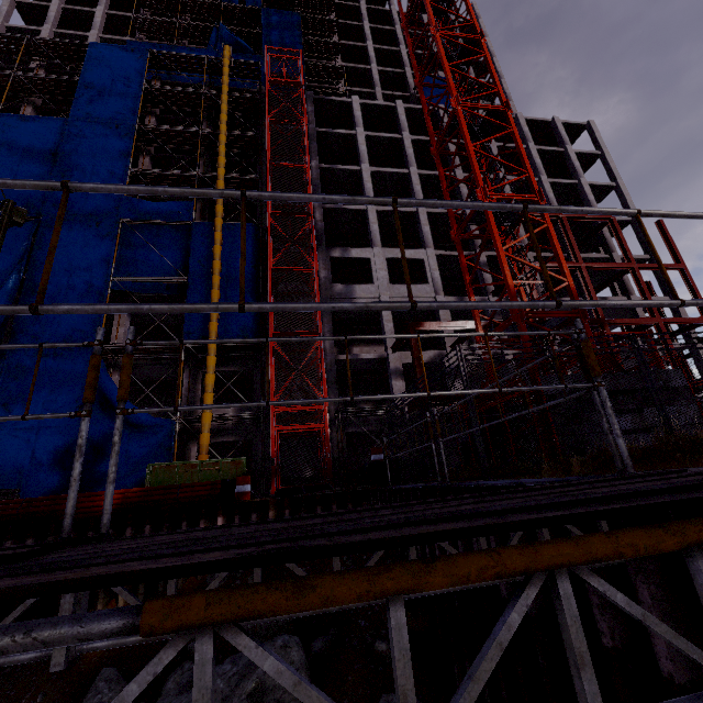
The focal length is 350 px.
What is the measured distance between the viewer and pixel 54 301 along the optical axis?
18312mm

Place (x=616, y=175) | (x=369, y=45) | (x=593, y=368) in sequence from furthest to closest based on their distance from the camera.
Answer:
(x=369, y=45)
(x=616, y=175)
(x=593, y=368)

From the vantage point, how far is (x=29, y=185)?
4.09 ft

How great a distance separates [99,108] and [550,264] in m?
31.2

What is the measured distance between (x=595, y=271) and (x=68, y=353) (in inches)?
1521

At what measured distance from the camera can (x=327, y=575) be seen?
956 mm

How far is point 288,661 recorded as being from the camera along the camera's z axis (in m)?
5.95

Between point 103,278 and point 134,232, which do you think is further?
point 134,232

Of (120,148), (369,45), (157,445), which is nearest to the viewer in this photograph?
(157,445)

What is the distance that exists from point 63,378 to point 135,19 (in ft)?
124

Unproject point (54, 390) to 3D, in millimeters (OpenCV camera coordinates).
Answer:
(-14185, 1862, 16781)

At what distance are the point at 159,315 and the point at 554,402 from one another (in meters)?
24.0

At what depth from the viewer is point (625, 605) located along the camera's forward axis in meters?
1.04

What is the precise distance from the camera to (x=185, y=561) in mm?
1010

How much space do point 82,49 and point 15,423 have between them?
1098 inches

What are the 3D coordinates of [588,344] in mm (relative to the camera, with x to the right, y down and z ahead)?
(2132, -64, 3166)

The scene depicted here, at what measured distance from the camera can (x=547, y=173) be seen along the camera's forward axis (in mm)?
35438

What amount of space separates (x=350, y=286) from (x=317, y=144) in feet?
49.2

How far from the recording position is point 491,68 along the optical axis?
16.2m

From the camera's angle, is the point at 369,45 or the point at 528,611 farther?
the point at 369,45

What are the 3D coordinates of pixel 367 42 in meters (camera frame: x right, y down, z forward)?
(1.84, -35.74, 40.62)

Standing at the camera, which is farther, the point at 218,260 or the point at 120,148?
the point at 120,148

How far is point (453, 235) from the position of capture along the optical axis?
15281 mm
